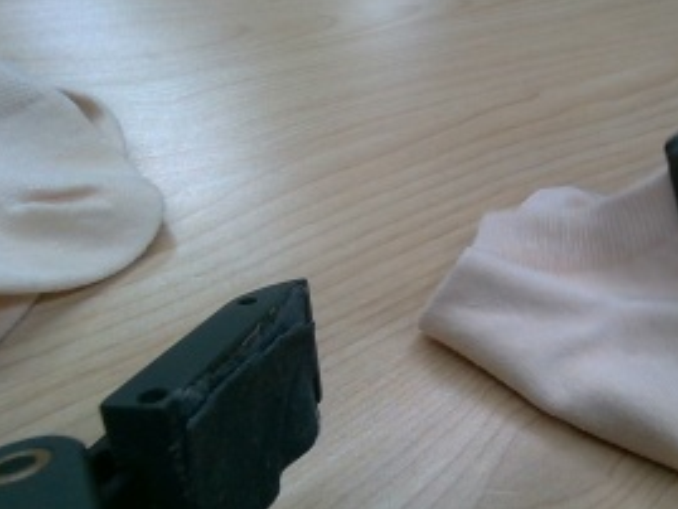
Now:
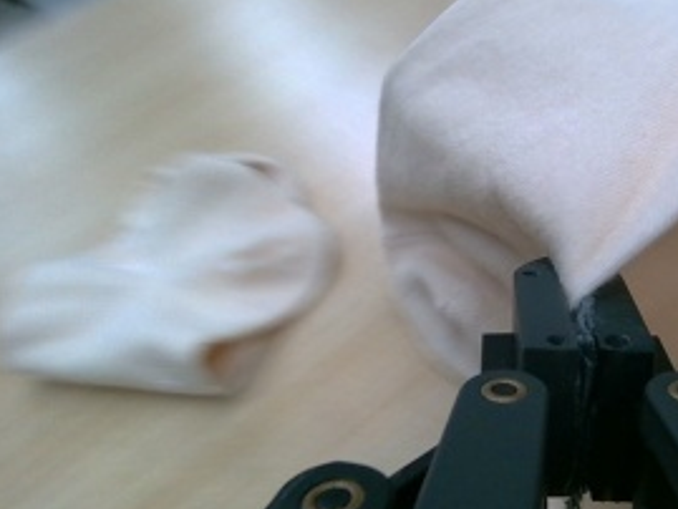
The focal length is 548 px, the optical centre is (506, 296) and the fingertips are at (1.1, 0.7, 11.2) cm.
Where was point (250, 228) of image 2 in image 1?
[51, 165]
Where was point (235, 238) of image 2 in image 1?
[34, 173]
